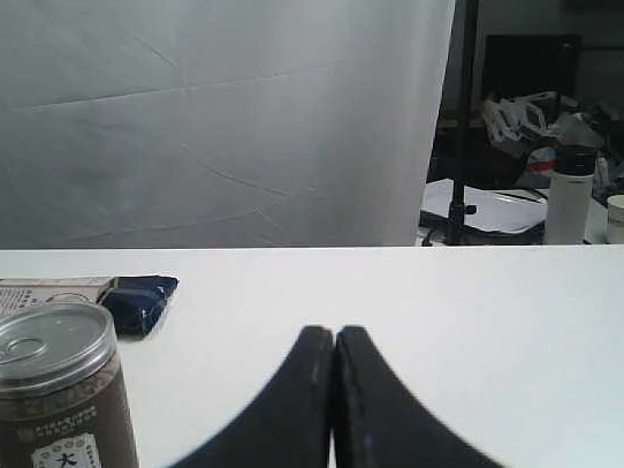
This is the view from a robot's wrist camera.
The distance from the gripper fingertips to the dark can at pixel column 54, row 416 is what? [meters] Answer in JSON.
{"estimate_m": 0.225}

